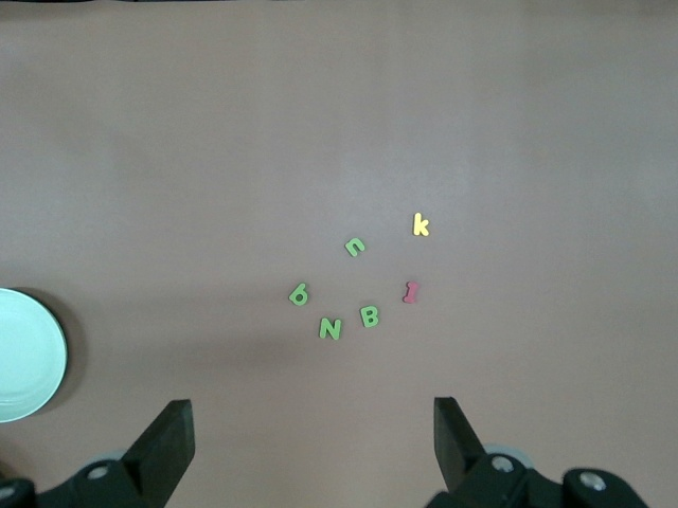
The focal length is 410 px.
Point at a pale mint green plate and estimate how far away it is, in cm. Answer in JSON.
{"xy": [34, 354], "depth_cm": 61.0}
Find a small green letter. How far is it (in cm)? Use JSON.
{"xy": [300, 296], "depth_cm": 62.4}
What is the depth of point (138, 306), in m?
0.62
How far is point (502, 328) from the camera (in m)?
0.64
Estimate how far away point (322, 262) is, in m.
0.63
